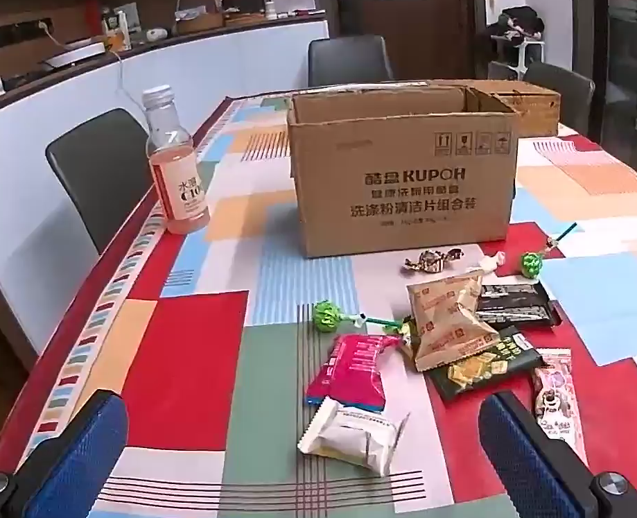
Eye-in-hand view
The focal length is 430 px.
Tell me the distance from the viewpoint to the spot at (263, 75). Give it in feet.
6.8 ft
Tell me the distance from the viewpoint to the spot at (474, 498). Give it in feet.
0.7 ft
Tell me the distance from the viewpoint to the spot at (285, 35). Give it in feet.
6.5 ft
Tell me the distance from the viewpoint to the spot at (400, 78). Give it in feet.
8.4 ft
